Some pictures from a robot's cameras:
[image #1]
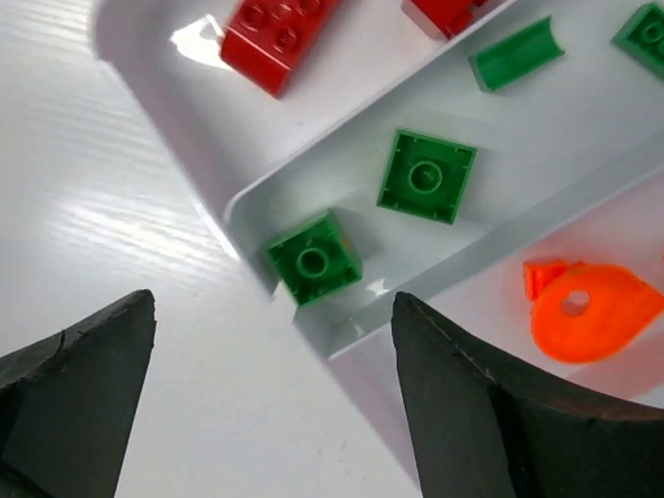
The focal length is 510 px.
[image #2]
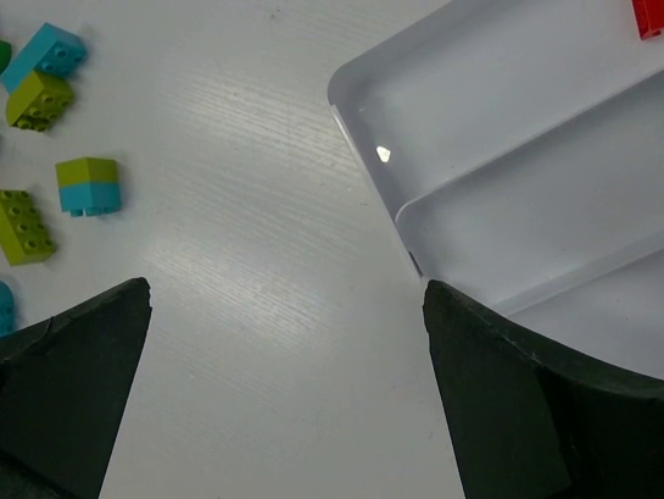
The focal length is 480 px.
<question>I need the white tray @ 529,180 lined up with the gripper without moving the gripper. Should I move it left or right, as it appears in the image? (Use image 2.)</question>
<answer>left</answer>
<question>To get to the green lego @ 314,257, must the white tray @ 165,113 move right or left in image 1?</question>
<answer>right</answer>
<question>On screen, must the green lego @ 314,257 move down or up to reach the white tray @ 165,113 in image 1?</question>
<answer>up</answer>
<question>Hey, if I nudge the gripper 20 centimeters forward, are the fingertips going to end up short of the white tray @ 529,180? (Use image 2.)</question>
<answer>nope</answer>
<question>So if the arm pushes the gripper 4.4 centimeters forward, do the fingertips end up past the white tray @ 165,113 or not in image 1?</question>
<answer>nope</answer>
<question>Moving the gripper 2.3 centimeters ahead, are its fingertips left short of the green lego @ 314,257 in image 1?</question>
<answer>yep</answer>
